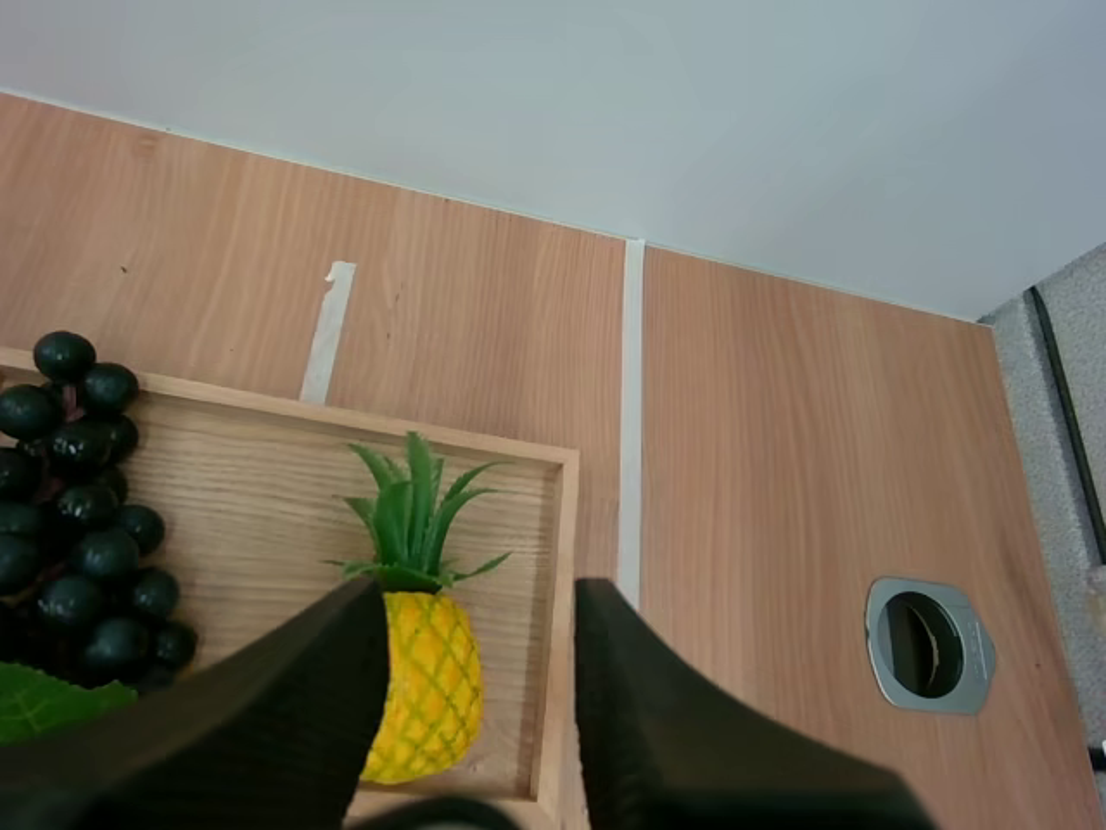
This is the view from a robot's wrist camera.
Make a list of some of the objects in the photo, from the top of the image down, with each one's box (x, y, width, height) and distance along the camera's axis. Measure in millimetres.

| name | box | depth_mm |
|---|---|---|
| black grape bunch | [0, 332, 197, 361] | 222 |
| wooden tray | [124, 375, 455, 452] | 294 |
| yellow toy pineapple | [332, 432, 176, 351] | 229 |

